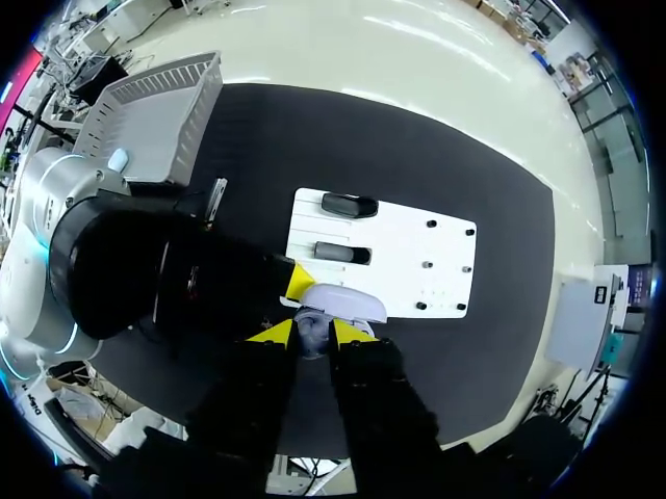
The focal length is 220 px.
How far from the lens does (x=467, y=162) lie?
1.026 ft

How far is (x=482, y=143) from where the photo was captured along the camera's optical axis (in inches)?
12.57

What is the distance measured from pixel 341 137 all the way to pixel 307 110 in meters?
0.073

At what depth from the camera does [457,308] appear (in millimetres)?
290

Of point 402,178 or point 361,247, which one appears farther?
point 402,178

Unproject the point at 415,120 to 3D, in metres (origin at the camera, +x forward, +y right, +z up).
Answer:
(0.312, 0.164, 0.212)

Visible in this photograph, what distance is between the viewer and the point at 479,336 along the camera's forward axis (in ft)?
0.962

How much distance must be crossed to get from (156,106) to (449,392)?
0.800m

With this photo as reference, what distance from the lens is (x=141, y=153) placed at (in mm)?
286

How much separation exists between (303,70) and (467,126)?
13.33 inches

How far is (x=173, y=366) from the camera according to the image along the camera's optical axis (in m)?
0.260

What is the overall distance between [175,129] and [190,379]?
43.1 centimetres

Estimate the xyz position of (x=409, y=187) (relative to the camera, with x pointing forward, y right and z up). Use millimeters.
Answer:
(301, 132, 82)

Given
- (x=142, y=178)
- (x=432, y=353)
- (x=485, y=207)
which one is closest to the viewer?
(x=142, y=178)

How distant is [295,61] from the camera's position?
12.18 inches

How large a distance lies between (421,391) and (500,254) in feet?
0.923

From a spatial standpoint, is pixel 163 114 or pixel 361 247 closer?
pixel 361 247

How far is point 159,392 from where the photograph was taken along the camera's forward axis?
25.3 cm

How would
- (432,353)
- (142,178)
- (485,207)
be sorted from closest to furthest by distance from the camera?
(142,178)
(432,353)
(485,207)

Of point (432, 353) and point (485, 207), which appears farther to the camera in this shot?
point (485, 207)

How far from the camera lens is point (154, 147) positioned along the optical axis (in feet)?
0.946

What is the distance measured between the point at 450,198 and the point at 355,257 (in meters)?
0.193

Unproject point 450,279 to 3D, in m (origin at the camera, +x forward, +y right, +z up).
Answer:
(0.291, 0.197, -0.055)
